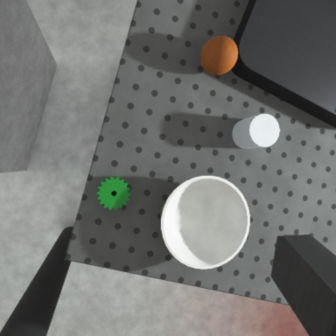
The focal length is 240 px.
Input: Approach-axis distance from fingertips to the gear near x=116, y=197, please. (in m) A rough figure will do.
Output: 0.18
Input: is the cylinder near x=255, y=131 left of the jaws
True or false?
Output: false
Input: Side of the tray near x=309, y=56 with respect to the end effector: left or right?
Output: right
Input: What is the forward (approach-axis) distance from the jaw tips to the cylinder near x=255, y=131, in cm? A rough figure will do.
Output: 21
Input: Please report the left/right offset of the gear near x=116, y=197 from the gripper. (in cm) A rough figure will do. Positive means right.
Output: -3
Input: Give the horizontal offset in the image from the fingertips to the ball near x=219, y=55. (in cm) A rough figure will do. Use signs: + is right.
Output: +9
